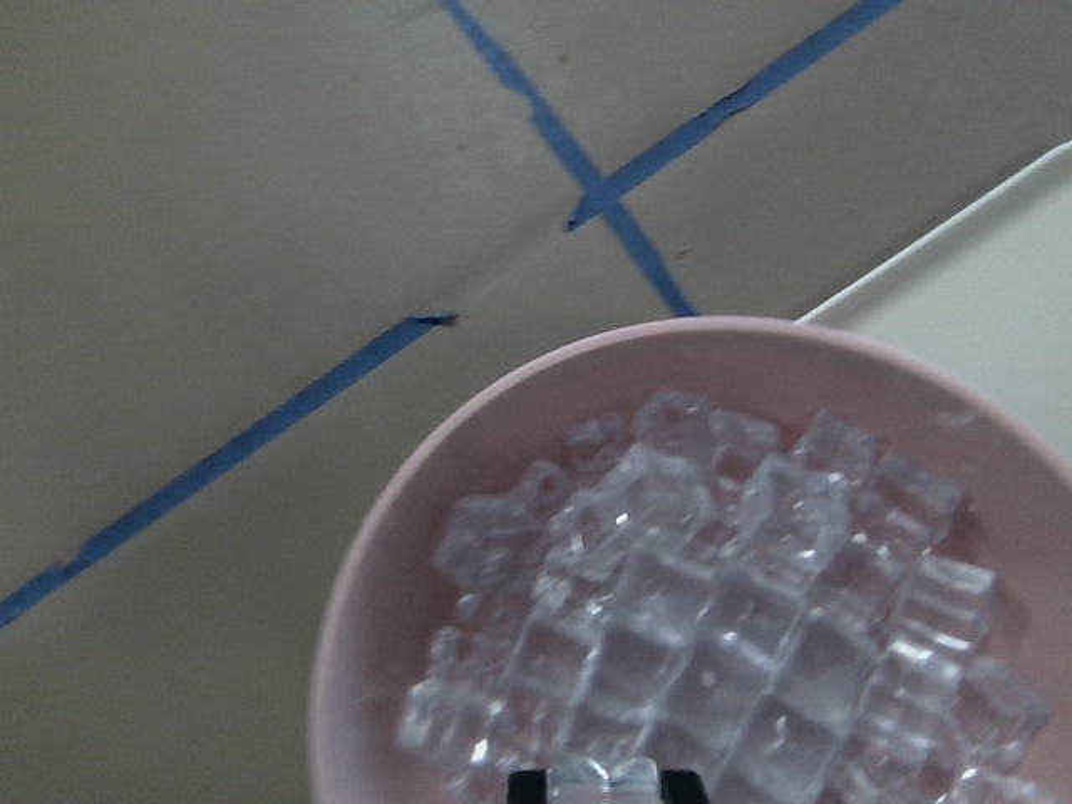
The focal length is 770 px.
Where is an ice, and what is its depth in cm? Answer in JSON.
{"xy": [1002, 711], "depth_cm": 21.4}
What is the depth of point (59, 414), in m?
0.330
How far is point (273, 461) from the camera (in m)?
0.314
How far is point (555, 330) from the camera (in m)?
0.302
